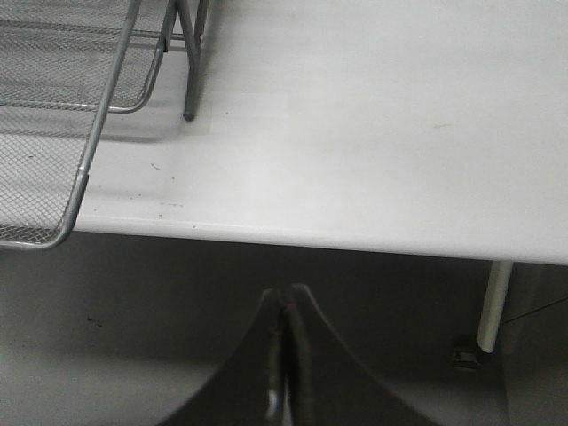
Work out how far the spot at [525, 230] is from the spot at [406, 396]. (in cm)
75.9 centimetres.
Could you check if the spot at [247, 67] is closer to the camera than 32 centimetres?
No.
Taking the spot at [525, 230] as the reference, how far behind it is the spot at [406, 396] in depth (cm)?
62.9 centimetres.
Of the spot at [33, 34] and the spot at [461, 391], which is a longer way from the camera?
The spot at [461, 391].
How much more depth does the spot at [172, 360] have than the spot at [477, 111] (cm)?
62.0 centimetres.
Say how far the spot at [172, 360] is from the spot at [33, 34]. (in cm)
80.7 centimetres.
